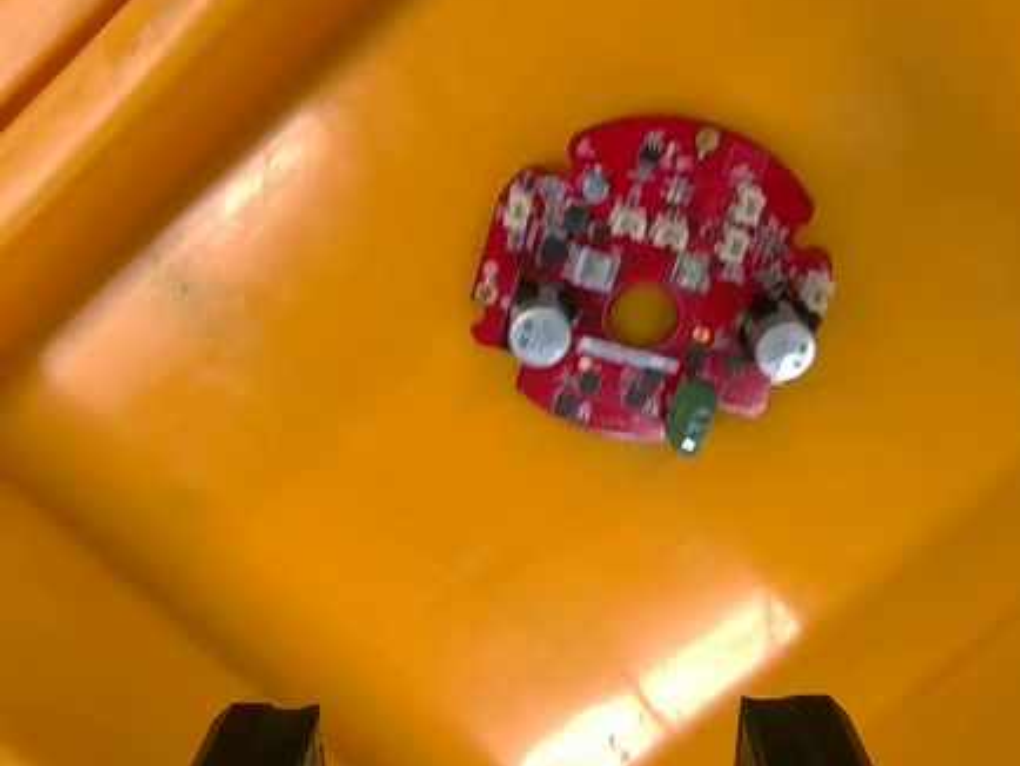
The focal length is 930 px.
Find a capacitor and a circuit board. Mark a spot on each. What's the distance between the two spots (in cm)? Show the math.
Capacitor: at (539, 332), depth ≈ 22.9 cm
Circuit board: at (722, 229), depth ≈ 23.6 cm
Gap across the image ≈ 5.4 cm
Depth gap = 23.6 - 22.9 = 0.7 cm
Distance = √(gap across the image² + depth gap²) = √(5.4² + 0.7²) = 5.4 cm
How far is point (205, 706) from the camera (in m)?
0.257
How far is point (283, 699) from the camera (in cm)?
27.7
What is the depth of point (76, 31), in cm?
17.0
